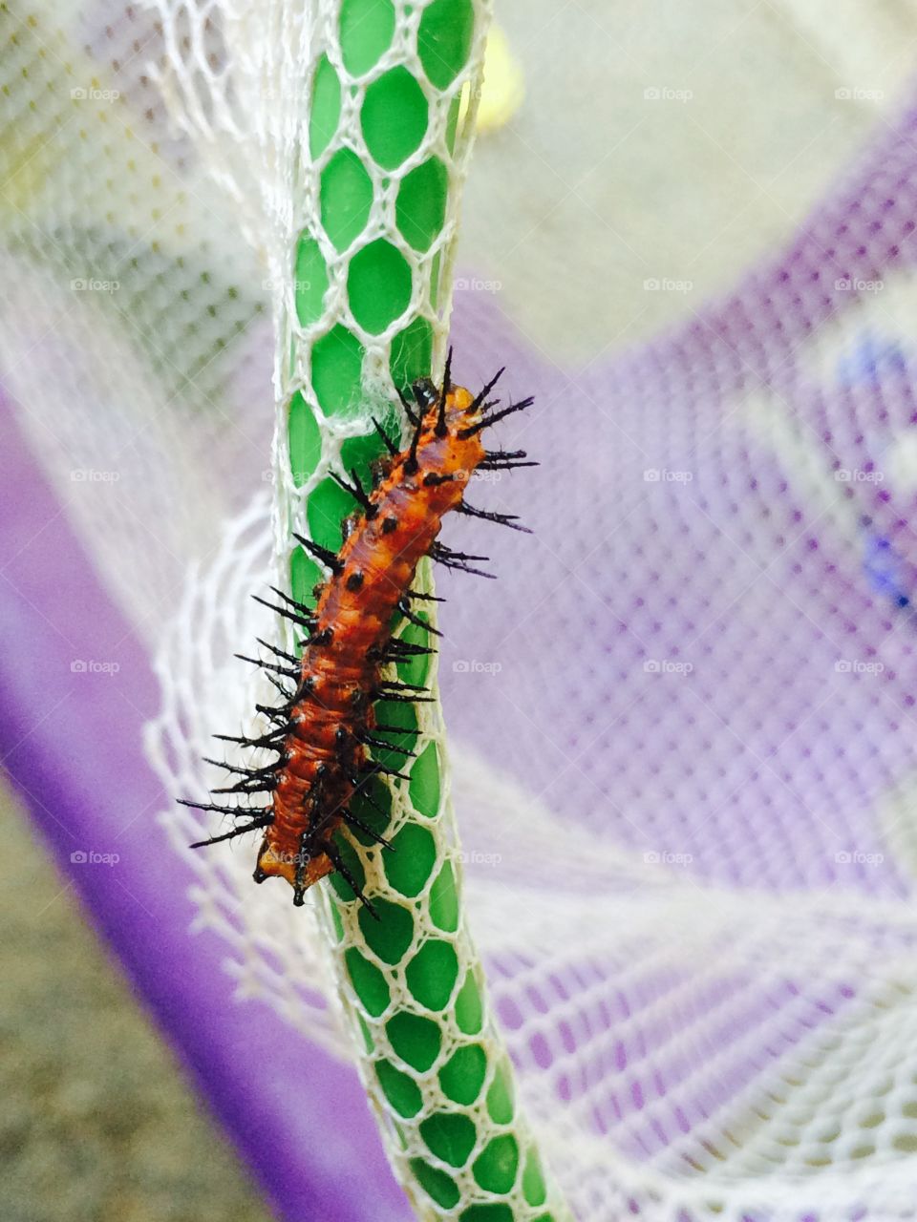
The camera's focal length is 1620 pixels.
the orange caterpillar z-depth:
0.102 m
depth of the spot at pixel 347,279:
0.106 m
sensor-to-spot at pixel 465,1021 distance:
0.119 m
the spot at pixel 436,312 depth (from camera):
0.107 m
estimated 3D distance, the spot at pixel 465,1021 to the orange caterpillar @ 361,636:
0.033 m
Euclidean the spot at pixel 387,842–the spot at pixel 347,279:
0.038 m
